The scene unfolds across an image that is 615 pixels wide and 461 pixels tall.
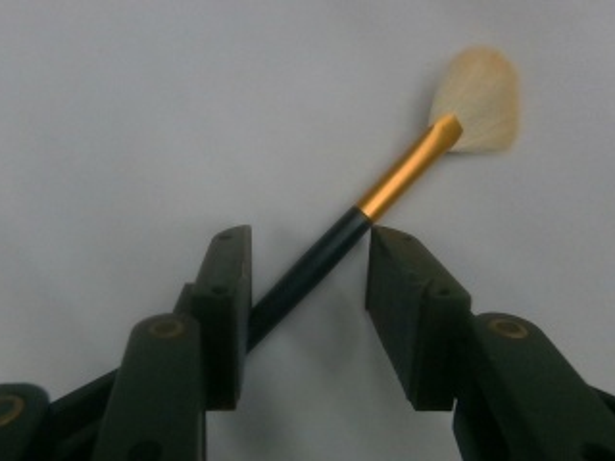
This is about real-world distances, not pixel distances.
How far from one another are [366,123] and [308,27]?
33mm

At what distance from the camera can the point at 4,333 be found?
108 millimetres

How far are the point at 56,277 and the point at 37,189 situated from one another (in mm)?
26

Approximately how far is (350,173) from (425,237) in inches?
1.06

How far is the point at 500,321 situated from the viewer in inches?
2.83

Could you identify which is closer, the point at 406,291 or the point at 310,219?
the point at 406,291

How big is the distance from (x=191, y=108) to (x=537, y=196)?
0.328 feet

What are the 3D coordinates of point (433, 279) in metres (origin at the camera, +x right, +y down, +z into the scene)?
(0.022, 0.009, 0.075)

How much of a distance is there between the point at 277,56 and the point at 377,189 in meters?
0.047

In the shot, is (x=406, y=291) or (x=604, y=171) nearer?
(x=406, y=291)

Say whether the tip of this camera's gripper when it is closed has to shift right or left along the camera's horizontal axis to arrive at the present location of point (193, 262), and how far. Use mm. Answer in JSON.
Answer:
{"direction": "left", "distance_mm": 31}

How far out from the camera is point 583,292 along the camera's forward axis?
0.120m

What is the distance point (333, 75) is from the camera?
0.120 m

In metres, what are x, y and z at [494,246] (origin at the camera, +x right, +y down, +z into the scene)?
(0.051, 0.004, 0.119)

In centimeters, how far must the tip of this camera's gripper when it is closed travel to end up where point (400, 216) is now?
2.9

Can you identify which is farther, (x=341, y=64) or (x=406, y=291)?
(x=341, y=64)

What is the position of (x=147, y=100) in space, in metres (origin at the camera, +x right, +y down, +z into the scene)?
(-0.046, -0.037, 0.115)

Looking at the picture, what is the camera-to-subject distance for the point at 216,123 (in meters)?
0.116

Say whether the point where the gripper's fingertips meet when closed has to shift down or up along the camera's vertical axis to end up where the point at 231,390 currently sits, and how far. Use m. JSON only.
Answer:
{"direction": "down", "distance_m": 0.021}

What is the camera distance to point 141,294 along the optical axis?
0.365 ft

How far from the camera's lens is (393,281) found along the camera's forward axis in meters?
0.083

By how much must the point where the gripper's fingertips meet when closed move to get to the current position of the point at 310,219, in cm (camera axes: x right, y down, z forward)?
(0.1, -0.9, 0.3)

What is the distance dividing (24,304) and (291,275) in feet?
0.243

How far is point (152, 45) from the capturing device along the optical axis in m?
0.116

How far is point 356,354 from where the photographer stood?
0.376 feet
